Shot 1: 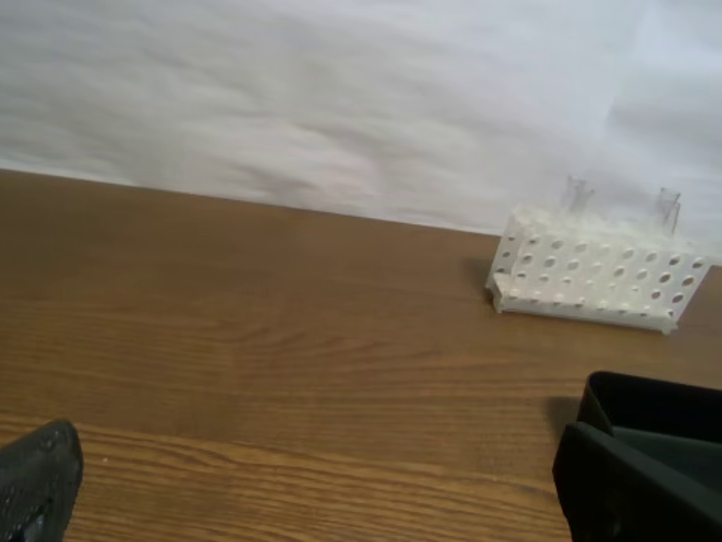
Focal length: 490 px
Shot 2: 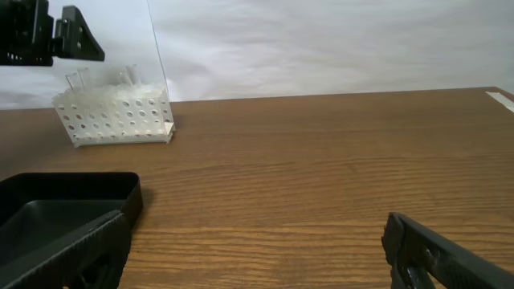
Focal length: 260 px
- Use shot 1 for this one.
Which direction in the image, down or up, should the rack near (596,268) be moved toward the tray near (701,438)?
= down
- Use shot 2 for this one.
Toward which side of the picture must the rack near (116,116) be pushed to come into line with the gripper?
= right
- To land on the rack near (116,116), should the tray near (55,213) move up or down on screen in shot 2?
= up
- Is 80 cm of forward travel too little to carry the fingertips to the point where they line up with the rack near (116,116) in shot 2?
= No.
